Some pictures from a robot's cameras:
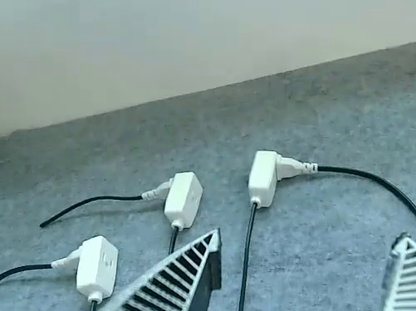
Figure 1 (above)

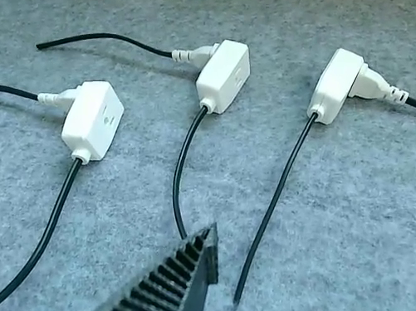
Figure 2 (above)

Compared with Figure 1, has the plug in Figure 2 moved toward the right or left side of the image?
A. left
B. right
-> A
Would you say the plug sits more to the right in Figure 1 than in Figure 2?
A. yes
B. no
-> A
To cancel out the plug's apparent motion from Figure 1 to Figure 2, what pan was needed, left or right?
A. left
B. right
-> A
